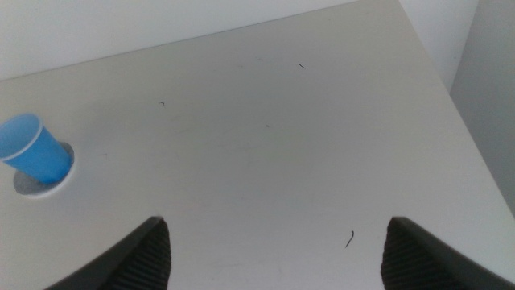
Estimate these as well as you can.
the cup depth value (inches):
16.8
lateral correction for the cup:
left
